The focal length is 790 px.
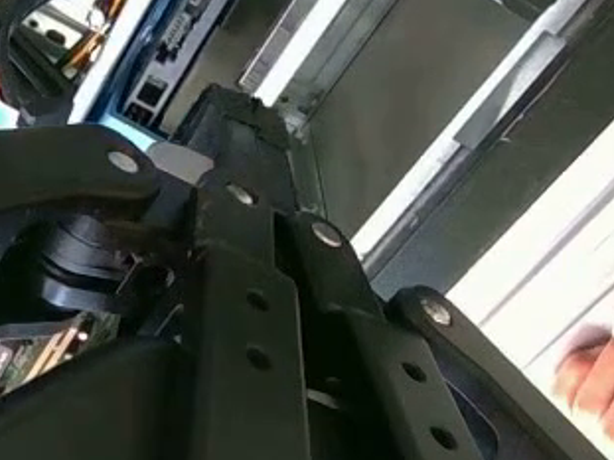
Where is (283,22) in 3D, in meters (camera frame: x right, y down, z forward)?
(-0.006, -0.050, 0.186)

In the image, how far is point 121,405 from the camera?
0.076 metres

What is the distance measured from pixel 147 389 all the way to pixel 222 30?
125 millimetres

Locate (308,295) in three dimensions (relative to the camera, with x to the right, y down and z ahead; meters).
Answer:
(0.000, 0.009, 0.114)

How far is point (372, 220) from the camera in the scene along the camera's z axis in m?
0.202

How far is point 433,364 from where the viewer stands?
103mm

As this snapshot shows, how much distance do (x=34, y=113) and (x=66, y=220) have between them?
180mm

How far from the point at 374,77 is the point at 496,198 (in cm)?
13.4

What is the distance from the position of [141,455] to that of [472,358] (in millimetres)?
59

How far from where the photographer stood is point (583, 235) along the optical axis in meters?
0.422

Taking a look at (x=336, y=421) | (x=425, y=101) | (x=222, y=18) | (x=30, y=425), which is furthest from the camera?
(x=425, y=101)

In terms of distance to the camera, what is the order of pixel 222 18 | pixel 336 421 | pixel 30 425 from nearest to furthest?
pixel 30 425 < pixel 336 421 < pixel 222 18

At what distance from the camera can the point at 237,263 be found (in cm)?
9.8

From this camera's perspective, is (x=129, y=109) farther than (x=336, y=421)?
Yes

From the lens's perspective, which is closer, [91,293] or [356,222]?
[91,293]

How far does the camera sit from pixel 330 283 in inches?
4.63

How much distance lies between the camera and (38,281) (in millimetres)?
105

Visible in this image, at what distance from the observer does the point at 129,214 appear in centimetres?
11.0

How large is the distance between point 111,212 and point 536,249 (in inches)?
13.73

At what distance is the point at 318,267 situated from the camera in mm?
121

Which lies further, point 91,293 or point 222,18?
point 222,18

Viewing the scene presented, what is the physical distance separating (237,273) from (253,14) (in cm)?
10.6

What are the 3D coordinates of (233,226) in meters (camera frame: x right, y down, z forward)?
(-0.011, -0.001, 0.115)
